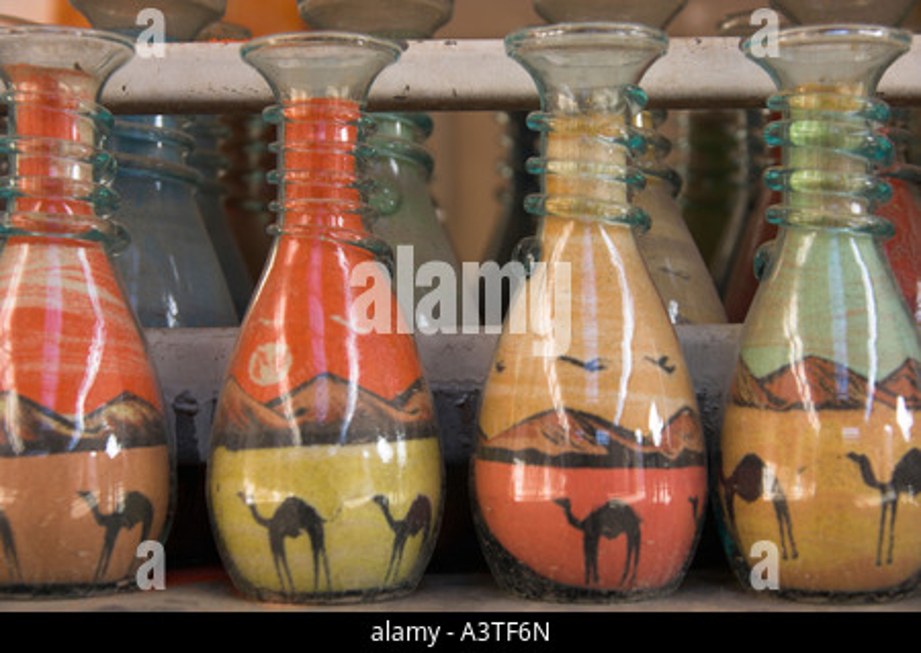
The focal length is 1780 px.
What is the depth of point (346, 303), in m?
0.465
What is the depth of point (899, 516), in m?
0.450
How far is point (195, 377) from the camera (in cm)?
51.6
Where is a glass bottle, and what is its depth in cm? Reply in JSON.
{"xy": [590, 355], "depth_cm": 45.6}
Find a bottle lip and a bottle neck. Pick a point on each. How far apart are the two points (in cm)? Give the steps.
Bottle lip: pixel (834, 35), depth ≈ 46.2 cm
Bottle neck: pixel (829, 160), depth ≈ 47.1 cm
Gap in the image plane ≈ 3.2 cm
Depth gap = 47.1 - 46.2 = 0.9 cm
Total distance = √(gap in the image plane² + depth gap²) = √(3.2² + 0.9²) = 3.3 cm
